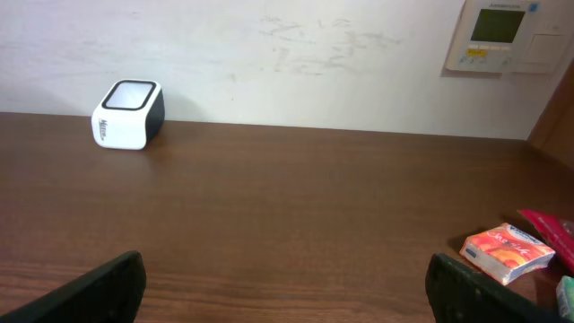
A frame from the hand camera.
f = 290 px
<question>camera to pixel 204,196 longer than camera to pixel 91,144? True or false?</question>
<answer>false</answer>
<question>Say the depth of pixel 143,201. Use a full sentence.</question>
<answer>From where the picture was taken, pixel 143,201 is about 385 mm away.</answer>
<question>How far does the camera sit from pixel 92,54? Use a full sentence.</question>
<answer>The depth of pixel 92,54 is 559 mm.</answer>
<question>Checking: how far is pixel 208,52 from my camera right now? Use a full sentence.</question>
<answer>Seen from the camera, pixel 208,52 lies at a depth of 560 mm.</answer>
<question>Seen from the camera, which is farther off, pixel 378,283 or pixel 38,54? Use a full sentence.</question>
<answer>Comparing how far pixel 378,283 and pixel 38,54 are from the camera, the farther is pixel 38,54.</answer>
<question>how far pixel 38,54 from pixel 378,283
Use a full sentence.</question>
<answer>The real-world distance between pixel 38,54 and pixel 378,283 is approximately 711 mm.</answer>
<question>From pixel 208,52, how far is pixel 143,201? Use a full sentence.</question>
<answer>Pixel 143,201 lies at a distance from pixel 208,52 of about 318 mm.</answer>
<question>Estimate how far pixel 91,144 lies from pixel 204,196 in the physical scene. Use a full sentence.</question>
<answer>The 3D distance between pixel 204,196 and pixel 91,144 comes to 265 mm.</answer>
